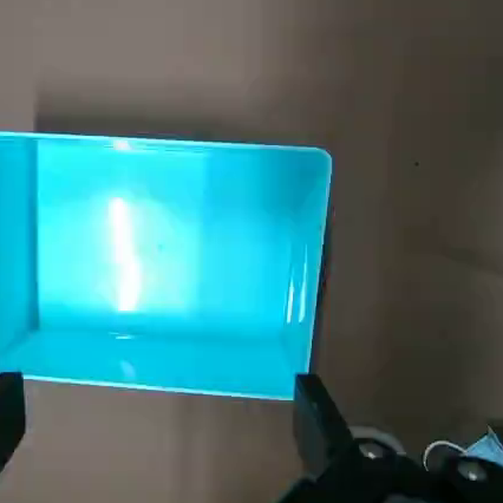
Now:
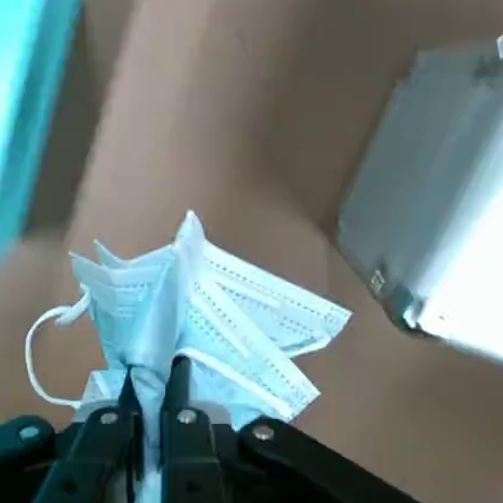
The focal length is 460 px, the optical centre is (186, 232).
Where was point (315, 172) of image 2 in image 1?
[500, 244]
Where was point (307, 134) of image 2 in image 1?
[486, 220]
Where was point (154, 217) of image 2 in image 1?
[390, 307]
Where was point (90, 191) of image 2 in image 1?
[340, 302]
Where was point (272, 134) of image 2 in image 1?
[461, 227]
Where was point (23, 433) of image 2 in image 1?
on the gripper
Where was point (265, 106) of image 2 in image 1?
[451, 211]
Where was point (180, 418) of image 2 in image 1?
on the gripper
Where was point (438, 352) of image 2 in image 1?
out of view
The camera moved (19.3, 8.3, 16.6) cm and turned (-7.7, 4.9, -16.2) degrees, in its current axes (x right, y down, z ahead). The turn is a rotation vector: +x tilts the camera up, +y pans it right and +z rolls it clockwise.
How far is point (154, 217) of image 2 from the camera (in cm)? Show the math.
Match in image 1: (390, 307)
Lens distortion: small
With the camera's turn undone = (390, 307) rotated by (7.7, -4.9, 16.2) degrees = (323, 290)
Shift in x = 323 - 154 = 169 px
Pixels from centre = 323 - 186 = 137 px
Depth = (focal length * move right - pixels from centre * move ahead) / shift = (460 * 19.3 - 137 * 16.6) / 169 = (8878 - 2274.2) / 169 = 6603.8 / 169 = 39.1 cm
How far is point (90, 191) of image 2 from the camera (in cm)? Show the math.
Match in image 1: (340, 302)
Lens distortion: small
With the camera's turn undone = (340, 302) rotated by (7.7, -4.9, 16.2) degrees = (280, 273)
Shift in x = 280 - 90 = 190 px
Pixels from centre = 280 - 186 = 94 px
Depth = (focal length * move right - pixels from centre * move ahead) / shift = (460 * 19.3 - 94 * 16.6) / 190 = (8878 - 1560.4) / 190 = 7317.6 / 190 = 38.5 cm
